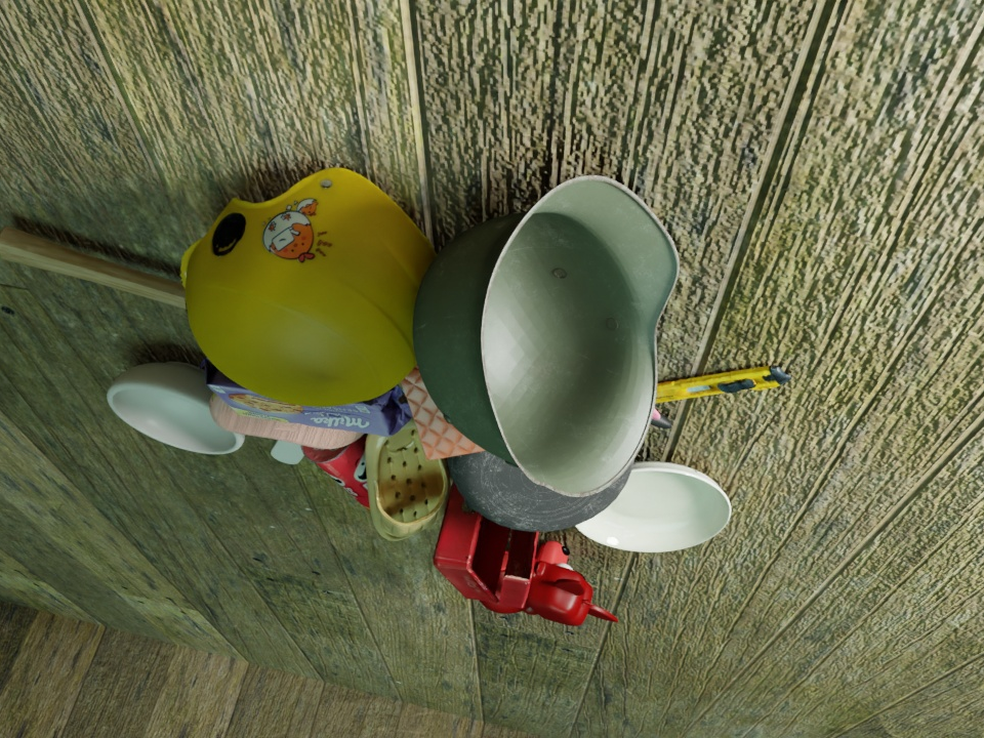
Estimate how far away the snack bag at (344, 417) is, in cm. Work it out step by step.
Opposite edges: (207, 386), (411, 414)
Physical size: about 20.8 cm
Apparent size = sqrt((411 - 207)^2 + (414 - 386)^2) = 206 px
Focal length: about 940 px
Depth = focal length * physical size / apparent size = 940 * 20.8 / 206 = 94.9 cm
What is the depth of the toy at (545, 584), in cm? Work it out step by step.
Opposite edges: (481, 601), (617, 621)
Physical size: about 19.9 cm
Apparent size = sqrt((617 - 481)^2 + (621 - 601)^2) = 137 px
Depth = focal length * physical size / apparent size = 940 * 19.9 / 137 = 136.5 cm
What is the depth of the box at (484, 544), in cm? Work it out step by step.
Opposite edges: (452, 486), (524, 609)
Physical size: about 17.9 cm
Apparent size = sqrt((524 - 452)^2 + (609 - 486)^2) = 143 px
Depth = focal length * physical size / apparent size = 940 * 17.9 / 143 = 117.7 cm
